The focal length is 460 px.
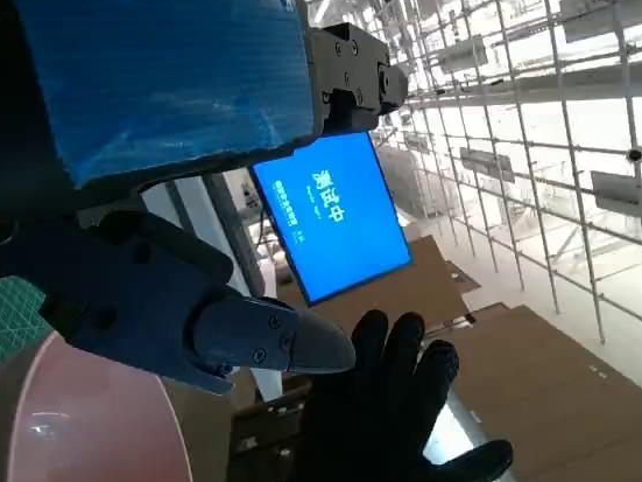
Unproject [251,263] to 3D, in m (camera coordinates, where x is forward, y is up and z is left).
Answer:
(1.222, -0.058, 0.186)

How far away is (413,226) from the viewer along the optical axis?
574.2 cm

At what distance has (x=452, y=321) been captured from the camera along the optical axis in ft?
11.420

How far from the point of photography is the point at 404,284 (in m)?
3.594

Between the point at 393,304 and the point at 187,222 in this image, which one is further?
the point at 393,304

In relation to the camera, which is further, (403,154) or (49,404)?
(403,154)

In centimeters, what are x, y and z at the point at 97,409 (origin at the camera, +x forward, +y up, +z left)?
(29.4, -10.8, 14.4)

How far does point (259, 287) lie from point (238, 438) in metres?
2.173

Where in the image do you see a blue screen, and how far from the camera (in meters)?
(334, 221), 1.281 meters

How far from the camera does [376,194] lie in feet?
4.185

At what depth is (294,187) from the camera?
1.244 m

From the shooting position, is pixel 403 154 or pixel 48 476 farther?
pixel 403 154

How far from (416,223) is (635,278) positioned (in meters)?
2.698

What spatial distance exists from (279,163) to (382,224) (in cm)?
33.7

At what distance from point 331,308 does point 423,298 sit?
0.723 m

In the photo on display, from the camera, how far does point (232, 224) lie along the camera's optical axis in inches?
46.51

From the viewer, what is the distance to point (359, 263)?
4.323 ft

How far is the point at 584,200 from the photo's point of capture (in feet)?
11.674
